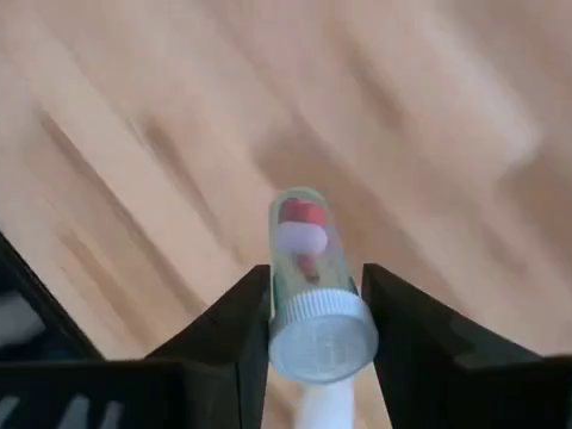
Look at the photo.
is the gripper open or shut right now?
it's partly open, with its two black fingers on either side of a small clear container.
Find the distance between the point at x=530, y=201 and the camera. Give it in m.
0.205 meters
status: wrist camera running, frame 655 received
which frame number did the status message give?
it gave frame 655.
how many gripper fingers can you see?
two fingers
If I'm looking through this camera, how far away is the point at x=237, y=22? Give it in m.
0.228 meters
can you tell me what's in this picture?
a black gripper is around a small clear tube with a white ridged lid and some red and pale bits inside, above a blurry light wood surface.
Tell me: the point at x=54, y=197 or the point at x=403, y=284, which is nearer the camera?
the point at x=403, y=284
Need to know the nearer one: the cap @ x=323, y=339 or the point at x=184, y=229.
the cap @ x=323, y=339
